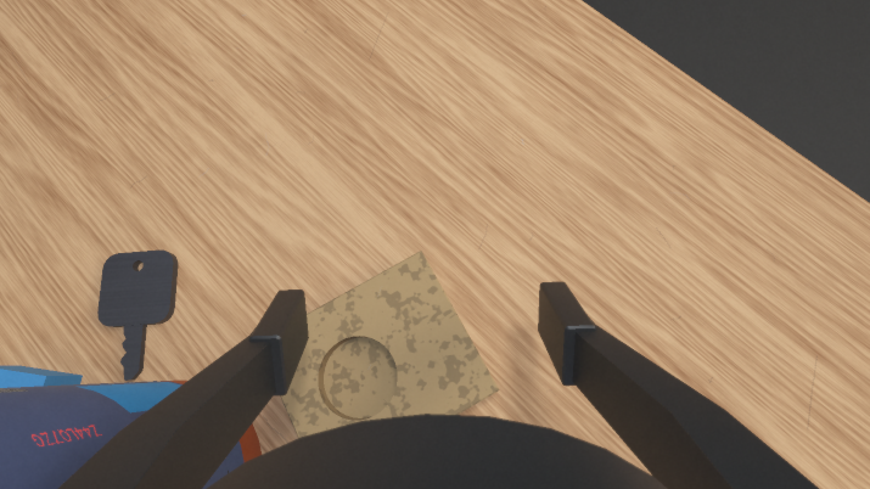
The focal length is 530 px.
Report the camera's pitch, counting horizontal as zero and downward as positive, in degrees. 77
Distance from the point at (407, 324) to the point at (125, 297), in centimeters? 10.6
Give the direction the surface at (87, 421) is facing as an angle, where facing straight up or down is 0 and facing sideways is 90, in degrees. 90
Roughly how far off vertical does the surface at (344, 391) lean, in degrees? 90
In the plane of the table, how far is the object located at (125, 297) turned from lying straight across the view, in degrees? 86
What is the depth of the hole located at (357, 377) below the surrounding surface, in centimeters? 0.7
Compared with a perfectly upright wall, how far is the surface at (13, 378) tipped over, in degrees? 89
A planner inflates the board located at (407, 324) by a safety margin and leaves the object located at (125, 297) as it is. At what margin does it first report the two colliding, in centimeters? 3.9
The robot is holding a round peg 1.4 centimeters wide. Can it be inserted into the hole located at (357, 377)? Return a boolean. true
